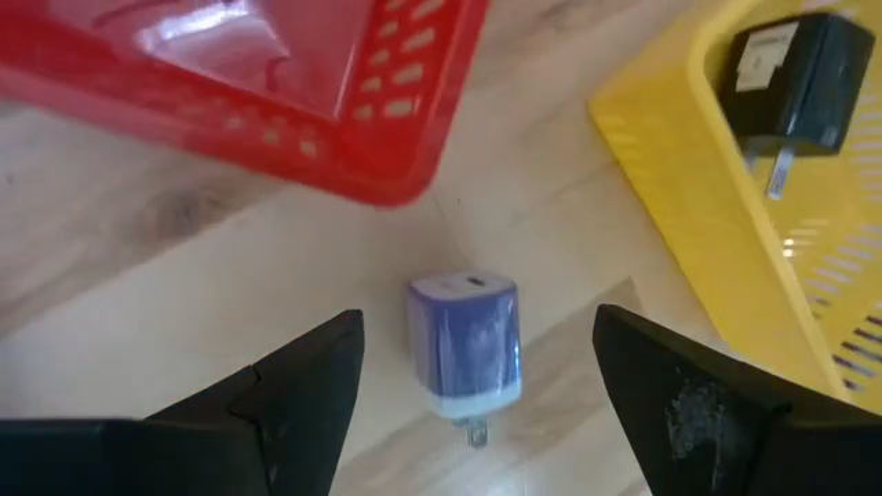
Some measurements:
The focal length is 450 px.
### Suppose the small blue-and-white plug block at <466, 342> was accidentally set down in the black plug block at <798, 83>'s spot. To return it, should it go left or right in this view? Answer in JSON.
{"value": "left"}

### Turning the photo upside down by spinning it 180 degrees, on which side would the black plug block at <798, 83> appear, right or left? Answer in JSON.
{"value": "left"}

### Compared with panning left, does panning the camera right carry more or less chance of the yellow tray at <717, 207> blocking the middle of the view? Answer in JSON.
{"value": "more"}

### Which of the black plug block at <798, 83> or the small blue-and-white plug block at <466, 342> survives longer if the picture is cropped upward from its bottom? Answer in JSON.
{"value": "the black plug block"}

